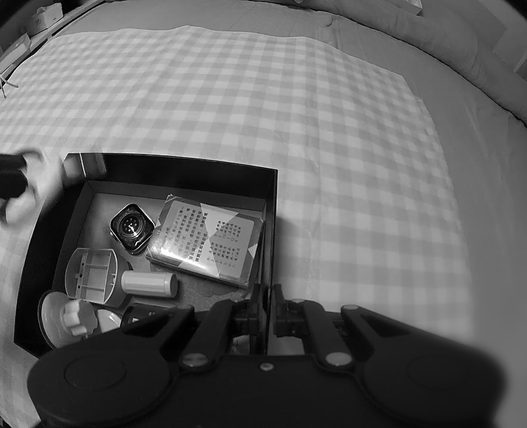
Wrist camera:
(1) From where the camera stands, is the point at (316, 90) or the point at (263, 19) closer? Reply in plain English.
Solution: In the depth comparison of the point at (316, 90) and the point at (263, 19), the closer one is the point at (316, 90).
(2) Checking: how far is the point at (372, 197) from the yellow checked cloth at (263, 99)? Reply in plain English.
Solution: The point at (372, 197) and the yellow checked cloth at (263, 99) are 201 millimeters apart.
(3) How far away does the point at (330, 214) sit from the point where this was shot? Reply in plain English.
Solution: The image puts the point at (330, 214) at a depth of 255 millimeters.
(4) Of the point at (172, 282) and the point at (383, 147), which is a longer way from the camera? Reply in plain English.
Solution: From the camera's viewpoint, the farther of the point at (172, 282) and the point at (383, 147) is the point at (383, 147).
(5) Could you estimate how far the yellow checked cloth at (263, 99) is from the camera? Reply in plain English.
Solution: The yellow checked cloth at (263, 99) is at a depth of 314 millimeters.
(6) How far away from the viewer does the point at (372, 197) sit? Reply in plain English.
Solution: Relative to the camera, the point at (372, 197) sits at a depth of 275 millimeters.
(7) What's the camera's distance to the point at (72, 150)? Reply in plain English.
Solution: The point at (72, 150) sits 241 millimeters from the camera.
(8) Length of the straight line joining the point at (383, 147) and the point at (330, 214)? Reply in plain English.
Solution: Straight-line distance, the point at (383, 147) to the point at (330, 214): 156 millimeters.
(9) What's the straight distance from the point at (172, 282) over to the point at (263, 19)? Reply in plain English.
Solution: The segment joining the point at (172, 282) and the point at (263, 19) has a length of 640 millimeters.
